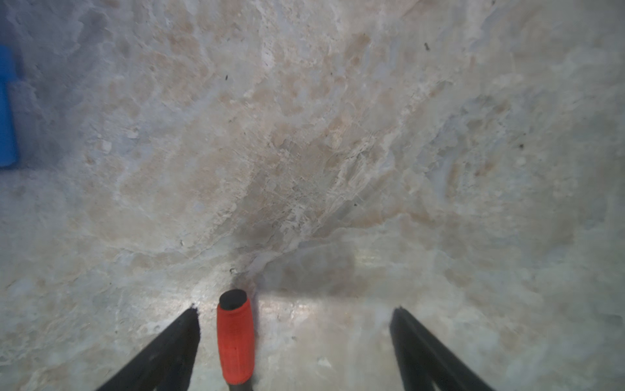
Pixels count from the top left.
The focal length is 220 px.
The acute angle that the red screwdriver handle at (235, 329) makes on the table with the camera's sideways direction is 89 degrees.
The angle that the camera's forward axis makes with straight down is 6 degrees.
